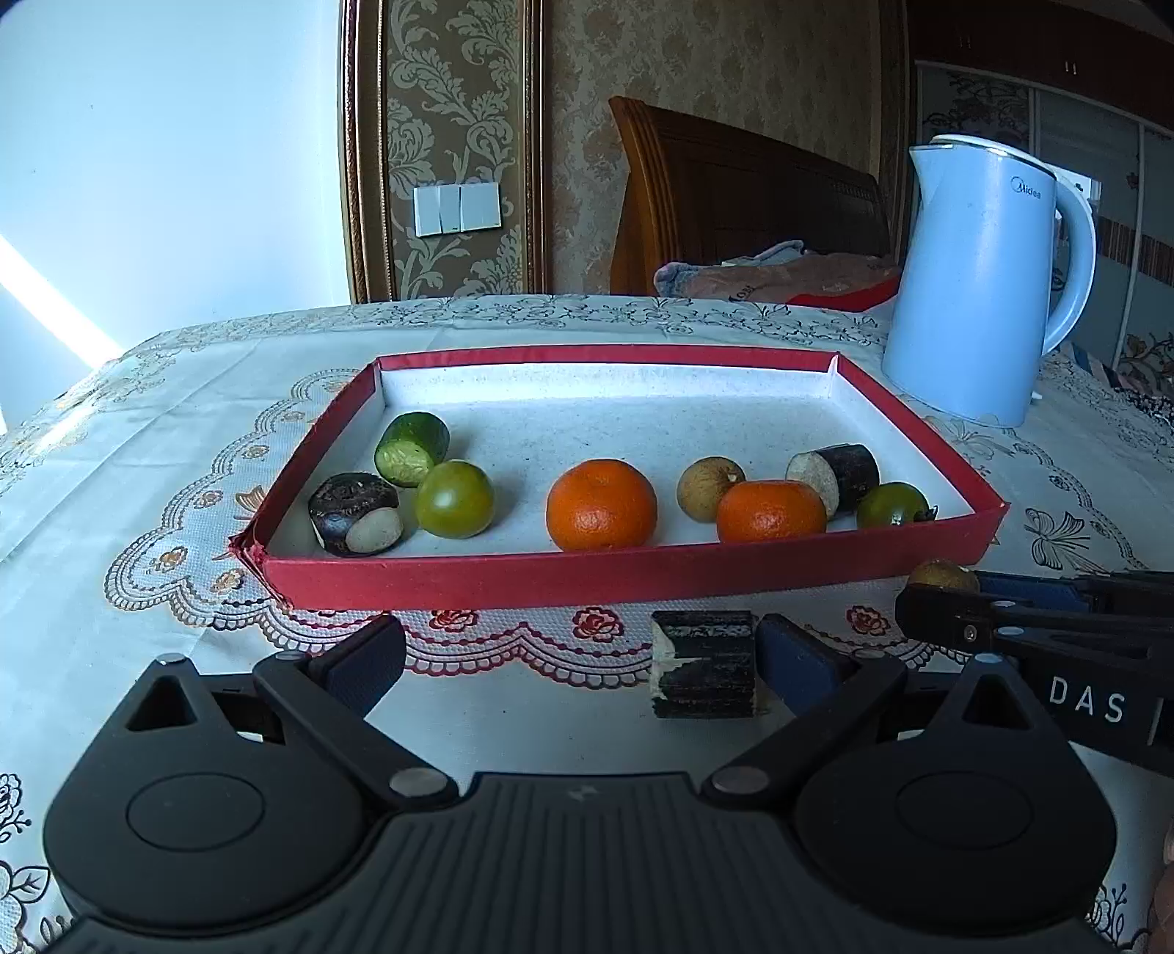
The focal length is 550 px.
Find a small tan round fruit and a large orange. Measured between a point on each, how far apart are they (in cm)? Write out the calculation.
Small tan round fruit: at (706, 478), depth ≈ 22.9 cm
Large orange: at (601, 505), depth ≈ 20.4 cm
Difference in the image plane ≈ 4.7 cm
Depth difference = 22.9 − 20.4 = 2.5 cm
Distance = √(difference in the image plane² + depth difference²) = √(4.7² + 2.5²) = 5.3 cm
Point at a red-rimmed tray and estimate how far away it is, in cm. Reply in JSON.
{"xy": [523, 412], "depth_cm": 33.6}
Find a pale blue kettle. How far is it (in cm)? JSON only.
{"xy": [972, 332], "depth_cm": 34.2}
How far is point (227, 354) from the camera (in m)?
0.476
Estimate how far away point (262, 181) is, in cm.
66.8
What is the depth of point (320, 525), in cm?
20.6
